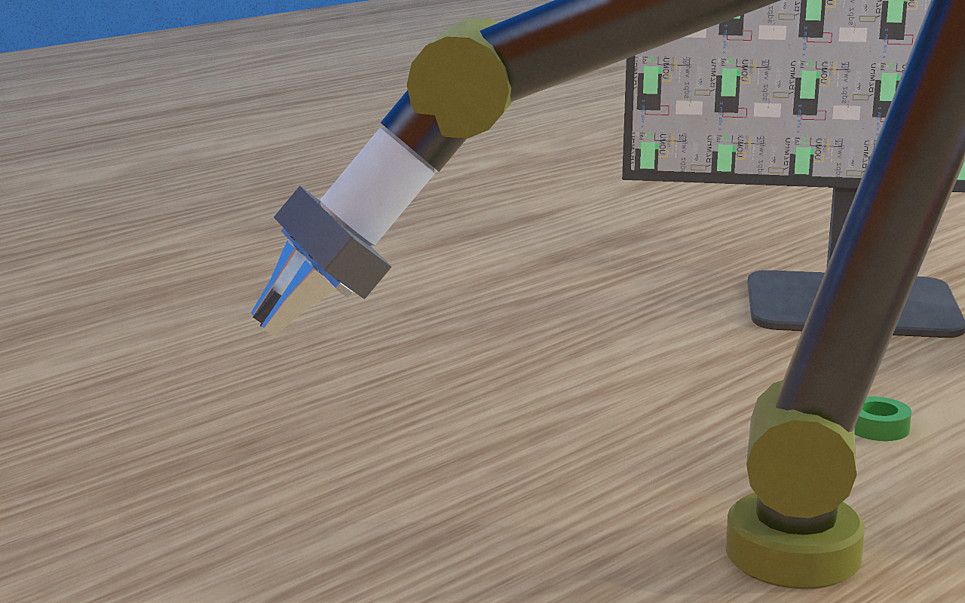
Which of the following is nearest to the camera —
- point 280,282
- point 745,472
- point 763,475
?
point 763,475

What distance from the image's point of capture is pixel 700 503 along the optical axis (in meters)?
1.29

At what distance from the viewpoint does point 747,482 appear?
1321mm

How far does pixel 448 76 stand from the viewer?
117.4cm

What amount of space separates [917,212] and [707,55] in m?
0.61

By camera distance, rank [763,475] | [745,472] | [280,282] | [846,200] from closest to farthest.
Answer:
1. [763,475]
2. [280,282]
3. [745,472]
4. [846,200]

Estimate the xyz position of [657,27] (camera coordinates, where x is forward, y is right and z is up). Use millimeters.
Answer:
(1117, 122, 191)

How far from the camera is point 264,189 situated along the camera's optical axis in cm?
214.9

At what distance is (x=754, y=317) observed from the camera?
166.9 centimetres

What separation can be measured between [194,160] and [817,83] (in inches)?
39.29

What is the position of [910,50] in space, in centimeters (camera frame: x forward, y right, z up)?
(162.2, 43.4, 25.5)

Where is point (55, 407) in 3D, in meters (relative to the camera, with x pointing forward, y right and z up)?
(1.461, -0.390, -0.097)

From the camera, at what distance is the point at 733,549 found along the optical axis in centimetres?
118.2

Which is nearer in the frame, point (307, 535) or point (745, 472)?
point (307, 535)

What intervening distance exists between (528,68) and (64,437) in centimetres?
54.6

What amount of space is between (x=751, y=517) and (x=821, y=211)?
3.114 feet

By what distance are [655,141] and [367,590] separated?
704 mm

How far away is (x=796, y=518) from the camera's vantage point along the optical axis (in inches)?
45.64

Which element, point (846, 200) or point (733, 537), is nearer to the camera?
point (733, 537)

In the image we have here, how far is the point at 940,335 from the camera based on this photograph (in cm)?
163.5

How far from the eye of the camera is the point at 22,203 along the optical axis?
2.08 m

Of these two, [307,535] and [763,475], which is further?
[307,535]

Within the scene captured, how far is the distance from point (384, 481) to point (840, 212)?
0.64 m
